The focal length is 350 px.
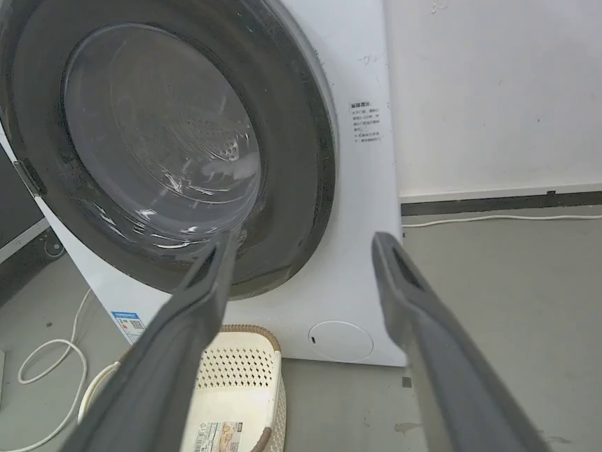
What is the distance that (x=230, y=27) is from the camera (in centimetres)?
32.7

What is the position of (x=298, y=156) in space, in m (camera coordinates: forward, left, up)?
(0.373, 0.004, 0.076)

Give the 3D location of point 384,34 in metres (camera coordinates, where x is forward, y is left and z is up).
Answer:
(0.337, -0.082, 0.190)

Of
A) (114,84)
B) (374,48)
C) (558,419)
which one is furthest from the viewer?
(558,419)

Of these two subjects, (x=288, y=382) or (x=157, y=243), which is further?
(x=288, y=382)

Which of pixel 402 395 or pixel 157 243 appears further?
pixel 402 395

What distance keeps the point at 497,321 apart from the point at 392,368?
236mm

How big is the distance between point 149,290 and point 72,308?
1.852 feet

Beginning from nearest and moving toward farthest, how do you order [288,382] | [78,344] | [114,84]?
[114,84] < [288,382] < [78,344]

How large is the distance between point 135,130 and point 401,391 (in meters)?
0.618

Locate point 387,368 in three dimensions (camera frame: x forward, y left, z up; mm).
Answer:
(655, -162, -269)

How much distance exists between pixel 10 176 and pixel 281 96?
120.5 cm

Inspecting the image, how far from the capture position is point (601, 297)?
26.87 inches

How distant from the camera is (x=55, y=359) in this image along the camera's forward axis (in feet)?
2.769

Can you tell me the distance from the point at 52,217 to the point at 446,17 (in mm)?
914

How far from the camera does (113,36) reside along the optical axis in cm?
39.1

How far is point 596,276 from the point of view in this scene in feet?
2.390

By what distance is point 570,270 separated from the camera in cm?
75.6

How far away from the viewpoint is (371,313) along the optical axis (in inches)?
21.84

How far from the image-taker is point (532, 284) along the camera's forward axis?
749mm

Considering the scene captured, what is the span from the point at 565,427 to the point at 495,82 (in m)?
0.715

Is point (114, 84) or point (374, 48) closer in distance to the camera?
point (374, 48)

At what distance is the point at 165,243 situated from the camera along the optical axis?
540 millimetres
